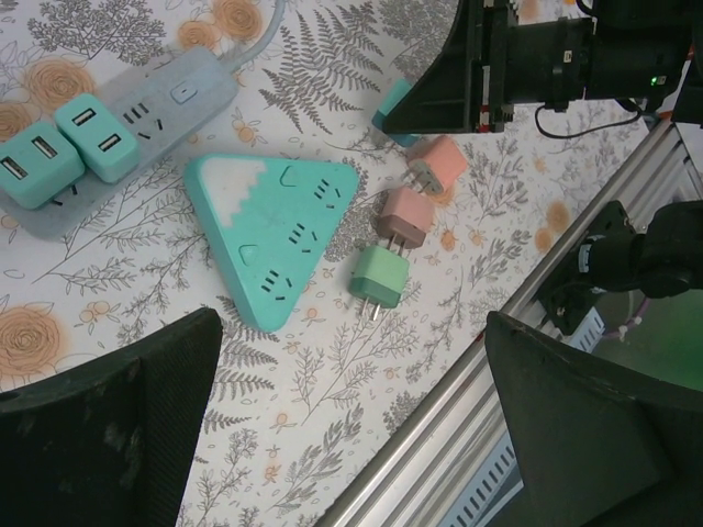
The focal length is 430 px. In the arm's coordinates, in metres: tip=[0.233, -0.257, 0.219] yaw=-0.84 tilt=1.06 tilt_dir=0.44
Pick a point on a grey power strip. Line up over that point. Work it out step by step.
Grey power strip: pixel (143, 104)
Going straight down, the gripper lands at: (232, 317)
Gap right in the image ≈ -0.072 m
Gap up in the image ≈ 0.143 m
Image right, in the arm's axes = (cos(yaw), sin(yaw)) = (cos(-0.84), sin(-0.84)) = (0.667, -0.745)
Image up, in the arm's axes = (-sin(yaw), cos(yaw)) = (0.745, 0.667)
Move = gap right × image right + gap up × image up = -0.072 × (0.667, -0.745) + 0.143 × (0.745, 0.667) = (0.059, 0.149) m
Goal = tip + move = (0.233, -0.257) + (0.059, 0.149) = (0.292, -0.108) m
Length of the move = √(0.059² + 0.149²) = 0.160 m
Lined up to begin with (within 0.02 m)? 0.160 ≥ 0.02, so no
